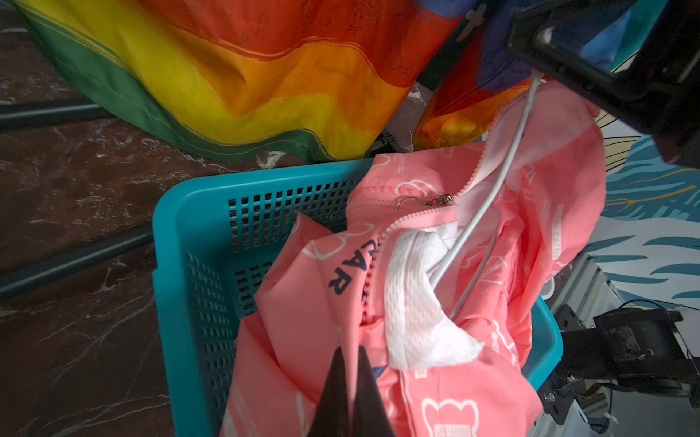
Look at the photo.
Of point (504,157) and point (185,359), which is a longer way from the camera?
=> Point (504,157).
So how far away from us is point (461,211) in this picture?
=> Depth: 178 mm.
Farther one, point (567,185) or point (459,345)?
=> Point (567,185), it's more distant.
Point (266,114) to point (461,211), how far?
=> Around 213 mm.
How far back from the lens is point (400,408)?
=> 105 mm from the camera.
Depth reading at point (266,114)?
=> 261 mm.
